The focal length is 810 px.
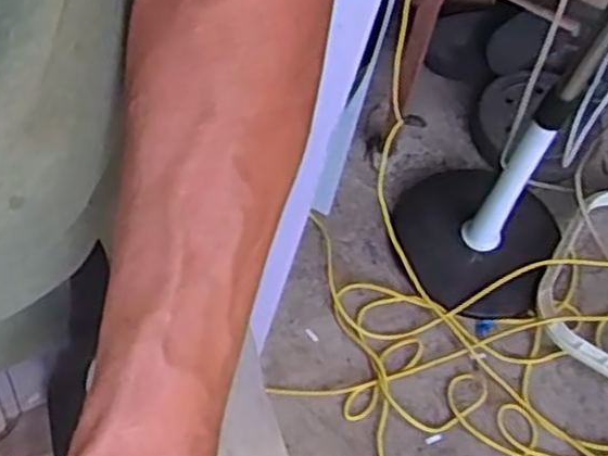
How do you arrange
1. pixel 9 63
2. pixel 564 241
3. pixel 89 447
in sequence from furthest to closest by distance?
pixel 564 241 > pixel 89 447 > pixel 9 63

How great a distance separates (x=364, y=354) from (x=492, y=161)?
427 mm

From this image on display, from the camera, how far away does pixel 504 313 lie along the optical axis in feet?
4.384

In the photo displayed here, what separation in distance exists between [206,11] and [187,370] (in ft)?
0.400

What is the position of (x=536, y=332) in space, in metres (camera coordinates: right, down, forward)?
(0.356, 0.163, 1.295)

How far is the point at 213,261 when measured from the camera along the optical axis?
280 mm

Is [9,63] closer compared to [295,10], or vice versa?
[9,63]

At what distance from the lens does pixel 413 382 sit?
125.5 centimetres

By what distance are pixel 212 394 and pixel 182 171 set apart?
80 millimetres

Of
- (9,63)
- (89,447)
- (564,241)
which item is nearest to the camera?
(9,63)

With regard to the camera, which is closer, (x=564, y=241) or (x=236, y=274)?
(x=236, y=274)

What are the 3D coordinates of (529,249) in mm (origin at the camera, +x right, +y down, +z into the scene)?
(365, 36, 1377)

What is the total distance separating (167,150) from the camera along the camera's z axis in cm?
27.6

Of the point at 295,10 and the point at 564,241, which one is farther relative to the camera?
the point at 564,241

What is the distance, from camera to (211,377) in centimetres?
28.3

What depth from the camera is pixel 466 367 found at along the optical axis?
1.275 metres

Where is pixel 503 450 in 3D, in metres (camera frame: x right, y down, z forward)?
(0.290, 0.328, 1.220)

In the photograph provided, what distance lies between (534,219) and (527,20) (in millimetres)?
326

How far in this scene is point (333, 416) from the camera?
3.981ft

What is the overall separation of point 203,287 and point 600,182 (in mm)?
1373

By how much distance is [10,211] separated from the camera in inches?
10.34

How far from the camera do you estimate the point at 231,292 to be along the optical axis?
28.6 centimetres

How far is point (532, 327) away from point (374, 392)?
0.277 meters
